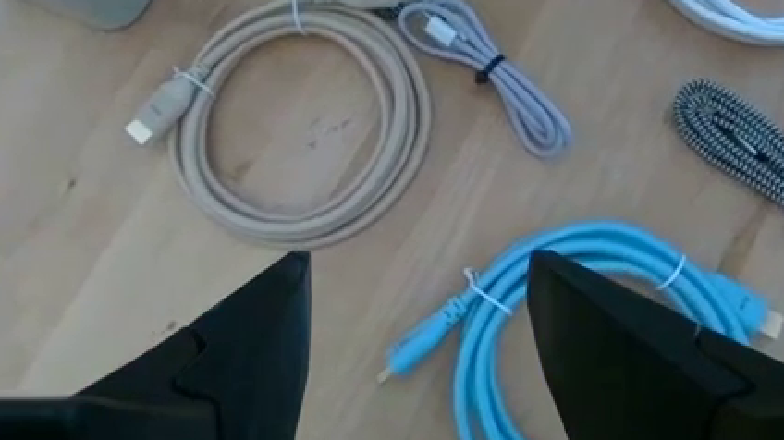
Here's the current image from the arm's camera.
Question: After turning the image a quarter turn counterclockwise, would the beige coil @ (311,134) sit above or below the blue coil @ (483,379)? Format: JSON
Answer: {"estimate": "below"}

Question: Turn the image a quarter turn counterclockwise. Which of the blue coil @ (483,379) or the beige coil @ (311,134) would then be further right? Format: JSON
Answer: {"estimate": "the blue coil"}

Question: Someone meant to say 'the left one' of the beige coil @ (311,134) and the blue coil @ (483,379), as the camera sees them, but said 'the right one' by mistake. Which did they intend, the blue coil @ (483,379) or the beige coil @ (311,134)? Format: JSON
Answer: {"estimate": "the beige coil"}

